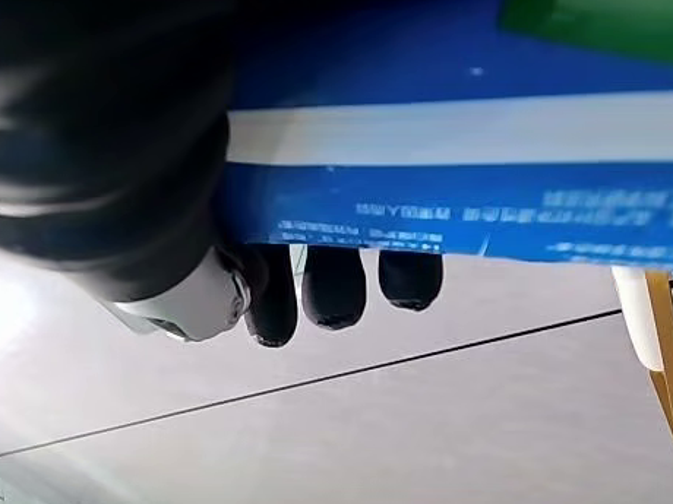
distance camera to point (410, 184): 3.0 inches
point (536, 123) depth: 2.6 inches
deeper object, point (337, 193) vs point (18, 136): point (337, 193)
